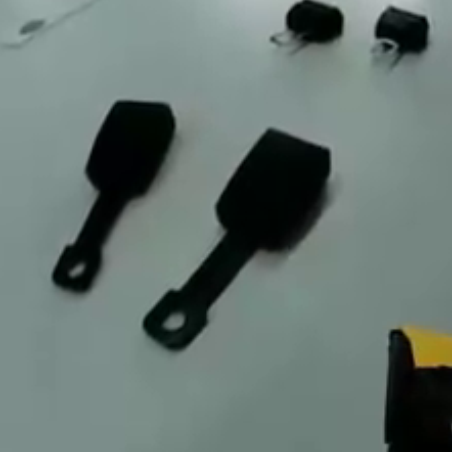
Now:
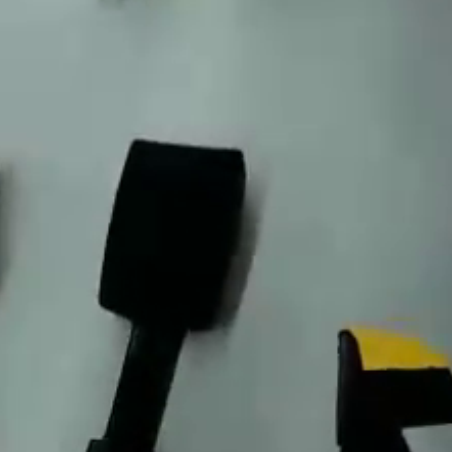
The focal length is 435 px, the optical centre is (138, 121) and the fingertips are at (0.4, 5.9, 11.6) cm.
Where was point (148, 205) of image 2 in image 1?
[265, 161]
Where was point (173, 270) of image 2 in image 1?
[267, 198]
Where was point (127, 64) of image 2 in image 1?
[281, 95]
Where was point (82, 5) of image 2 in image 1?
[262, 52]
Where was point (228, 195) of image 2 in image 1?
[314, 168]
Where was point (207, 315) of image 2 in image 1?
[276, 241]
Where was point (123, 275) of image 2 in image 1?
[234, 198]
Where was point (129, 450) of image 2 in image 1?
[192, 302]
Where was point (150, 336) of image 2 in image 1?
[235, 239]
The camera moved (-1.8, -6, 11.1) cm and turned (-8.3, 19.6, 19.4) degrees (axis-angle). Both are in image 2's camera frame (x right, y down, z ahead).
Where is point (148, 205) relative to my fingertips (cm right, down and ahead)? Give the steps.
In image 1: (265, 161)
Lens distortion: small
Without the rotation = (265, 161) rotated by (8.3, -19.6, -19.4) degrees = (111, 80)
Disparity in y = 80 − 205 = -125 px
Pixels from centre = 80 − 121 = -41 px
Depth = (focal length × move down − pixels from centre × move ahead) ÷ disparity = (435 × (-6) − (-41) × 11.1) ÷ (-125) = (-2610 − (-455.1)) ÷ (-125) = -2154.9 ÷ (-125) = 17.2 cm
Right of the camera = (x − centre x) × depth ÷ focal length = (148 − 138) × 17.2 ÷ 435 = 0.4 cm
Down from the camera = (y − centre y) × depth ÷ focal length = (205 − 121) × 17.2 ÷ 435 = 3.3 cm
From the fingertips = (right, down, depth) − fingertips = (0.4, 3.3, 17.2) − (0.4, 5.9, 11.6) = (0.0, -2.6, 5.6) cm
Between the fingers? no
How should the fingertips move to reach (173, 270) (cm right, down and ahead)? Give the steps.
In image 1: (267, 198)
Lens distortion: small
Without the rotation = (267, 198) rotated by (8.3, -19.6, -19.4) degrees = (123, 113)
Disparity in y = 113 − 270 = -157 px
Pixels from centre = 113 − 121 = -8 px
Depth = (focal length × move down − pixels from centre × move ahead) ÷ disparity = (435 × (-6) − (-8) × 11.1) ÷ (-157) = (-2610 − (-88.8)) ÷ (-157) = -2521.2 ÷ (-157) = 16.1 cm
Right of the camera ≈ 1.4 cm
Down from the camera ≈ 5.8 cm
From the fingertips = (right, down, depth) − fingertips = (1.4, 5.8, 16.1) − (0.4, 5.9, 11.6) = (1.0, -0.1, 4.5) cm
Between the fingers? no
